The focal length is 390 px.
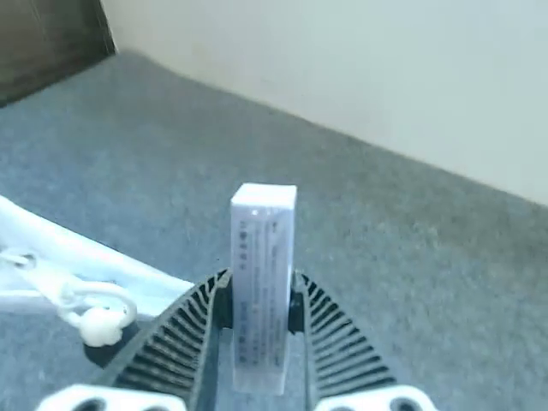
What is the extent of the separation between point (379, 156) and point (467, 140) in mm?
96

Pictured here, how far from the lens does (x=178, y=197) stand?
1.378 feet

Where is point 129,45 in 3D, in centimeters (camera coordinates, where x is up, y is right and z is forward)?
(26.8, -25.9, 64.9)

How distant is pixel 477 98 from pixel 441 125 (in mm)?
46

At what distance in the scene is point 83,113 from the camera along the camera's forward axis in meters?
0.539

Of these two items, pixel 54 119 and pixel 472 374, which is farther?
pixel 54 119

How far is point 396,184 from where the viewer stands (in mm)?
428

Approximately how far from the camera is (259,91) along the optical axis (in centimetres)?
53.6

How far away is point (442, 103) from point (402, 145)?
71 mm

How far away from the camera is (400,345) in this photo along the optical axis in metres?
0.302

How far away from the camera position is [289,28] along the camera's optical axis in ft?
1.468

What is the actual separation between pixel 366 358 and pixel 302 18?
0.418 m

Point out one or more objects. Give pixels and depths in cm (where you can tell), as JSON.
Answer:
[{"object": "pale wall", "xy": [385, 77], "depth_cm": 41.5}, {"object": "eraser", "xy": [261, 266], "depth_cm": 11.3}, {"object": "pouch", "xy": [69, 252]}]

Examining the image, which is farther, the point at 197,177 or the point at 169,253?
the point at 197,177

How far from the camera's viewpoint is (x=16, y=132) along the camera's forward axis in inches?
20.05

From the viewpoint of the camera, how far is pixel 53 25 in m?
0.572

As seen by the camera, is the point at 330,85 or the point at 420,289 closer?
the point at 420,289

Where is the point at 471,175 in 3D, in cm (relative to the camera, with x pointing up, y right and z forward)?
(3.4, 20.7, 42.8)
